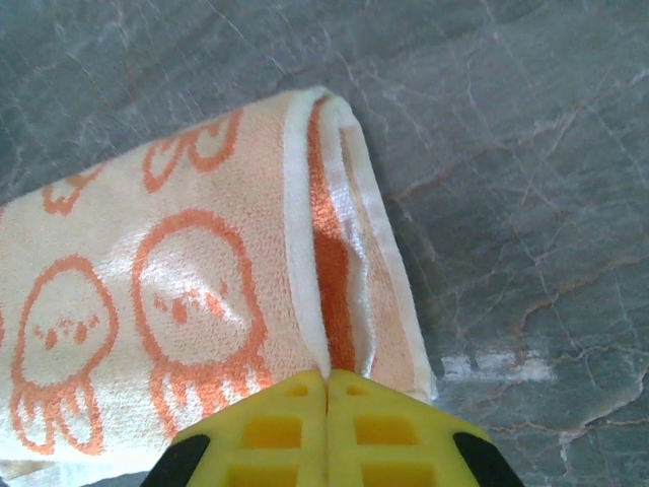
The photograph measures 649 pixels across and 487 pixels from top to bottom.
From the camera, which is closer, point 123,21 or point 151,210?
point 151,210

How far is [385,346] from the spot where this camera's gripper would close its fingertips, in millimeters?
45

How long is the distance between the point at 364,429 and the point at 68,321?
0.110 meters

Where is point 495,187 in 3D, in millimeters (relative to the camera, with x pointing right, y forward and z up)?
(54, 127, 17)

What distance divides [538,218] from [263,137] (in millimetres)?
89

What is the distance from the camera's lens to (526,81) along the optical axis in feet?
0.393

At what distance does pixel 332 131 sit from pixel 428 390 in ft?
0.302

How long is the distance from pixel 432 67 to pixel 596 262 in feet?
0.263

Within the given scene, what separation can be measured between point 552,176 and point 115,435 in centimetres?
15.5

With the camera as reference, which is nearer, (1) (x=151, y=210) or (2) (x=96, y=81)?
(1) (x=151, y=210)

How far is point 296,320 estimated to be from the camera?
0.092 m

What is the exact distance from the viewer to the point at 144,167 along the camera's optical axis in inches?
4.90

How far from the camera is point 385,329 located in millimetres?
134

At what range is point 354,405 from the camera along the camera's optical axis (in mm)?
73

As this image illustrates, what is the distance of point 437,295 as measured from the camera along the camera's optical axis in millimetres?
139

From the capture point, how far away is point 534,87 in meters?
0.119

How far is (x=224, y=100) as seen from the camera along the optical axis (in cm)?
15.4

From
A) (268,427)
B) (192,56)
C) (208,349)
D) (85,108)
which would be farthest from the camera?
(85,108)

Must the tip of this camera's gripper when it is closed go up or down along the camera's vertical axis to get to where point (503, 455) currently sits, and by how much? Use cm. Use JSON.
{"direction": "down", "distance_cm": 4.2}

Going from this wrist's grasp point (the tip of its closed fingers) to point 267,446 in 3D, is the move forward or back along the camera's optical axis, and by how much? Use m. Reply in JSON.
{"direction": "back", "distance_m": 0.022}

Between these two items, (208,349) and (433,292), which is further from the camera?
(433,292)

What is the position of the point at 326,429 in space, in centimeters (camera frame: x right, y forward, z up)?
(0.0, 6.5, -3.1)

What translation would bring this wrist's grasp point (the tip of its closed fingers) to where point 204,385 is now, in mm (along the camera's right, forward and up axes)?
(-34, 12, -4)

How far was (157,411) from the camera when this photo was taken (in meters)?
0.111

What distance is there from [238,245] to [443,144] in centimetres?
7.5

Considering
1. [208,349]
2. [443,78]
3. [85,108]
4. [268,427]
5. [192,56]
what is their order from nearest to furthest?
[268,427] < [208,349] < [443,78] < [192,56] < [85,108]

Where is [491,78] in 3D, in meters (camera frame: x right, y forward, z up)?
(0.051, 0.123, 0.050)
